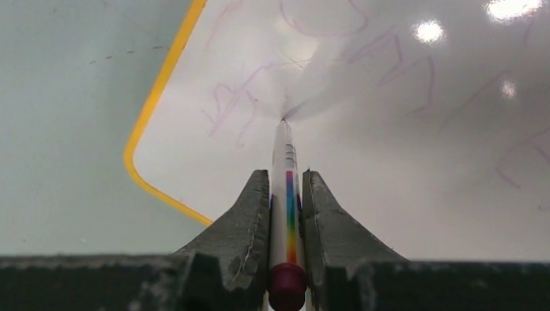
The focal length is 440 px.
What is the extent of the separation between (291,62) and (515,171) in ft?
0.421

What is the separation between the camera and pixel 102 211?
1.004ft

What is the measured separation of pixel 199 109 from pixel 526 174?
17.6 cm

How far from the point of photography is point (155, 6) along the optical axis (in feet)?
1.042

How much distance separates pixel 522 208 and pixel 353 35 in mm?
138

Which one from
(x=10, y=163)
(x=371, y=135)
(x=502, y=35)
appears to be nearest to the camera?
(x=502, y=35)

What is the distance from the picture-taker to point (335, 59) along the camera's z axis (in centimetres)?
20.5

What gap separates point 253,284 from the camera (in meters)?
0.078

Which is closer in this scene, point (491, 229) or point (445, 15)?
point (445, 15)

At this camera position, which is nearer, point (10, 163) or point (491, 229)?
point (491, 229)

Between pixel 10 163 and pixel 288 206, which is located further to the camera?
pixel 10 163

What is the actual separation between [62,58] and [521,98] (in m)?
0.286

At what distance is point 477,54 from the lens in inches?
7.36

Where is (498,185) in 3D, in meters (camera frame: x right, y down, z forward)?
(0.120, 0.016, 0.230)

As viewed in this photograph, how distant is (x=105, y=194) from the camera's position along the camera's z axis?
307mm

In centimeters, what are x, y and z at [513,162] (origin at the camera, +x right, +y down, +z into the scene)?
(12.1, 0.3, 21.7)

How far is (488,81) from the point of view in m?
0.193

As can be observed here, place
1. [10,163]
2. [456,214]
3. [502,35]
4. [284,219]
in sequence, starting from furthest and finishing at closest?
[10,163] > [456,214] > [502,35] > [284,219]

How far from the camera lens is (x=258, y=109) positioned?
9.22 inches

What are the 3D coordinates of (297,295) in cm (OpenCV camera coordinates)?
(0.5, 2.8, 8.9)

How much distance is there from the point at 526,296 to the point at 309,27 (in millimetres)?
179

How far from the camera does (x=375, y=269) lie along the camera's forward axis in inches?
1.55
